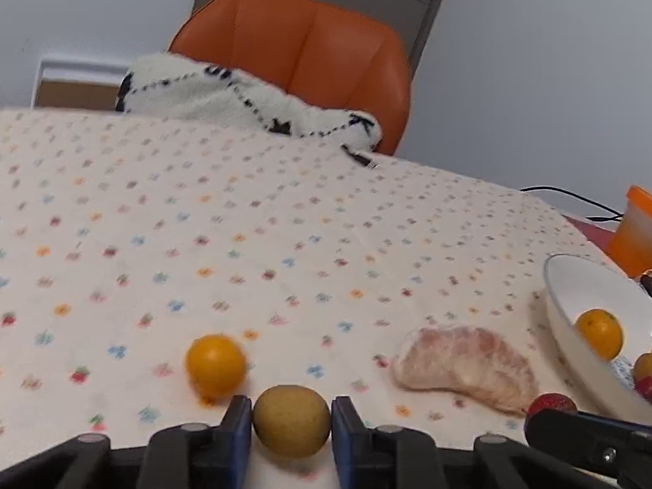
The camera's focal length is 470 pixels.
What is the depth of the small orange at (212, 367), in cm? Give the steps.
Actual size ≈ 2.3 cm
Opposite edges: (190, 377), (243, 354)
Size in the image = √((243 - 190)² + (377 - 354)²) = 58 px
Distance = focal length × actual size / size in the image = 470 × 2.3 / 58 = 18.6 cm
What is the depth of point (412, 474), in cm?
8.5
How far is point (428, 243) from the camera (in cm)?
36.7
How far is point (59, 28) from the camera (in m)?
1.241
